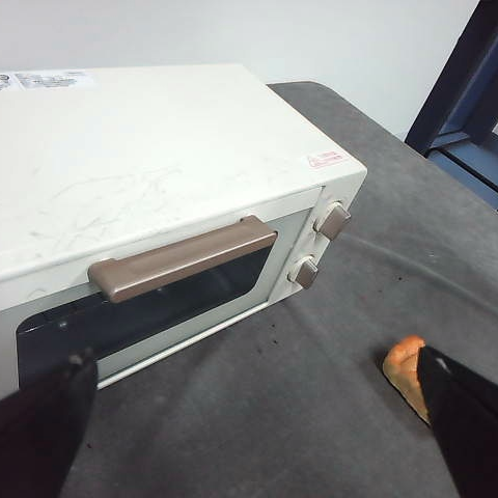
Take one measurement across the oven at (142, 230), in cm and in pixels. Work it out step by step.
Real size ≈ 27.7 cm
Opposite edges: (136, 68), (148, 365)
Size in pixels = √((148 - 136)² + (365 - 68)²) = 297 px
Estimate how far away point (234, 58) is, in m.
0.92
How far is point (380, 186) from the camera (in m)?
0.86
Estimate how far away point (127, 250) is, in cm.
29.0
